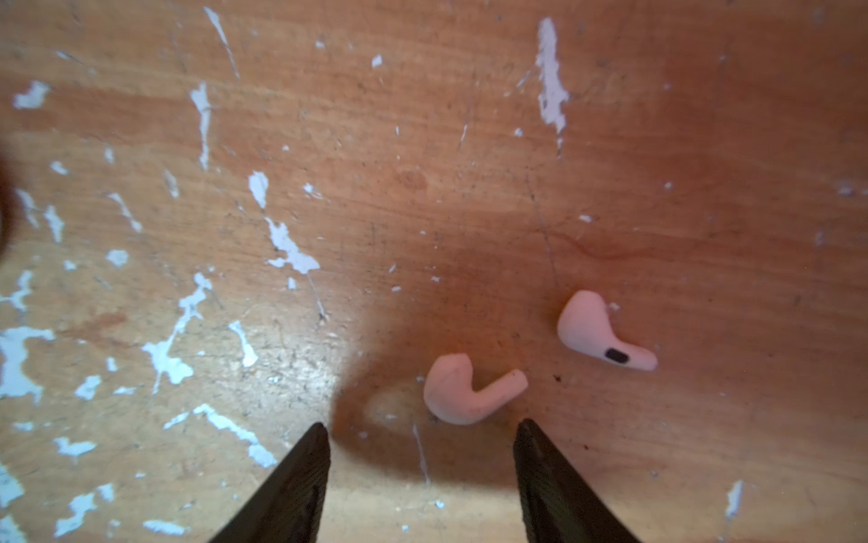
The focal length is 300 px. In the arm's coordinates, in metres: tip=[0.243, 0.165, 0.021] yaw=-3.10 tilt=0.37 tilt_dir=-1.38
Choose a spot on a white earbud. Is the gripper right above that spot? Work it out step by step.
White earbud: at (459, 406)
Where the gripper would land: (421, 423)
Offset right in the image ~ 0.011 m
Offset up in the image ~ 0.012 m
Image right, in the arm's axes = (cos(yaw), sin(yaw)) = (cos(-3.10), sin(-3.10)) = (-0.999, -0.042)
Image up, in the arm's axes = (-sin(yaw), cos(yaw)) = (0.042, -0.999)
Move = offset right * image right + offset up * image up = 0.011 * (-0.999, -0.042) + 0.012 * (0.042, -0.999) = (-0.010, -0.012) m
Goal = tip + move = (0.243, 0.165) + (-0.010, -0.012) = (0.233, 0.153) m
Distance to move = sqrt((-0.010)**2 + (-0.012)**2) = 0.016 m
Lined up (within 0.02 m)? 0.016 < 0.02, so yes
